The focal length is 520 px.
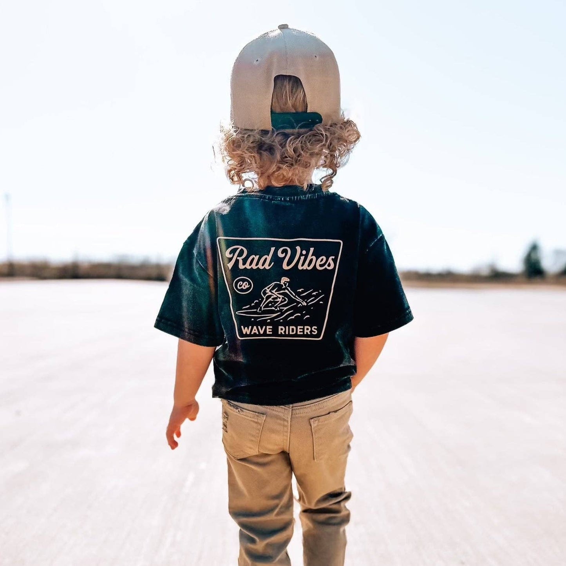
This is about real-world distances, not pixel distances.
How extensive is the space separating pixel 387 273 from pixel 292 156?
366 millimetres

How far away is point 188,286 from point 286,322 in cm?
26

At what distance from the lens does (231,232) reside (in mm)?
1212

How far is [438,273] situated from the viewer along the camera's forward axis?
2584 cm

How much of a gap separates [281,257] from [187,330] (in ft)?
0.97

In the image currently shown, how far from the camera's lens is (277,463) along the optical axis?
4.15ft

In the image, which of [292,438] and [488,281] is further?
[488,281]

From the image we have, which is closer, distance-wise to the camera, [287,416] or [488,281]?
[287,416]

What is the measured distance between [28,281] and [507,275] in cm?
2205

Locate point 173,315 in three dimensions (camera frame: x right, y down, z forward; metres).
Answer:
(-0.27, 0.08, 1.28)

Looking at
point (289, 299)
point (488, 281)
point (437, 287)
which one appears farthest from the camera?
point (488, 281)

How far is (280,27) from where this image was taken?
128 cm

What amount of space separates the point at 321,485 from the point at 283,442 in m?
0.18

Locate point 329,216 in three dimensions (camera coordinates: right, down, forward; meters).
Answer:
(0.11, -0.15, 1.22)

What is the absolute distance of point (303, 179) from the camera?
1.27 meters

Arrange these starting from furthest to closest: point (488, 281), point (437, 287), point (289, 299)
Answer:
point (488, 281) → point (437, 287) → point (289, 299)

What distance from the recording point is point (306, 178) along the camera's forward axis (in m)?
1.27

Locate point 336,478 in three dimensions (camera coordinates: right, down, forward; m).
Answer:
(0.13, 0.49, 1.31)

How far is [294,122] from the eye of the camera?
125 centimetres

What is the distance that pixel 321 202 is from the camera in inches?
48.4

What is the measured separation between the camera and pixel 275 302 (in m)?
1.20

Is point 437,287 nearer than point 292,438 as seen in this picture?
No

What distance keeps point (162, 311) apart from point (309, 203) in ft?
1.47
